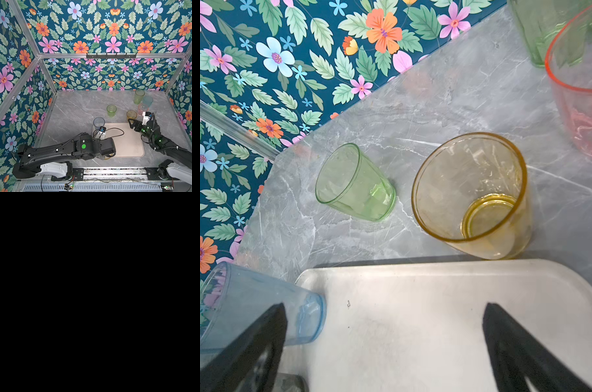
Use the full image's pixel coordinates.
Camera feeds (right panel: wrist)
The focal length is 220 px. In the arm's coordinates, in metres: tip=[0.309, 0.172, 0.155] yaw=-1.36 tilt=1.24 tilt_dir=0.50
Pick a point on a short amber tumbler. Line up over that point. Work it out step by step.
Short amber tumbler: pixel (472, 193)
Going straight down, the gripper lands at: (491, 341)
Gap right in the picture: about 0.024 m (measured in the arm's xy plane; from this camera angle, the point appears left of the landing spot)
Gap up in the picture: about 0.118 m
Picture right, in the arm's axes = (cos(yaw), sin(yaw)) = (cos(-1.36), sin(-1.36)) = (0.209, -0.978)
Picture up, in the arm's axes = (-sin(yaw), cos(yaw)) = (0.978, 0.209)
Move = gap right * picture right + gap up * picture up = 0.024 * (0.209, -0.978) + 0.118 * (0.978, 0.209) = (0.120, 0.001) m
New position = tip + move = (0.309, 0.172) + (0.120, 0.001) = (0.429, 0.173) m
Distance to move = sqrt(0.120^2 + 0.001^2) = 0.120 m
Lined up to begin with (within 0.02 m)? 0.120 >= 0.02, so no
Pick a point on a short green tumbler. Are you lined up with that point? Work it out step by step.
Short green tumbler: pixel (353, 183)
Going straight down, the gripper lands at: (491, 341)
Gap right in the picture: about -0.084 m
Gap up in the picture: about 0.145 m
Picture right, in the arm's axes = (cos(yaw), sin(yaw)) = (cos(-1.36), sin(-1.36)) = (0.209, -0.978)
Picture up, in the arm's axes = (-sin(yaw), cos(yaw)) = (0.978, 0.209)
Move = gap right * picture right + gap up * picture up = -0.084 * (0.209, -0.978) + 0.145 * (0.978, 0.209) = (0.124, 0.112) m
New position = tip + move = (0.309, 0.172) + (0.124, 0.112) = (0.433, 0.284) m
Distance to move = sqrt(0.124^2 + 0.112^2) = 0.167 m
Lined up (within 0.02 m)? 0.167 >= 0.02, so no
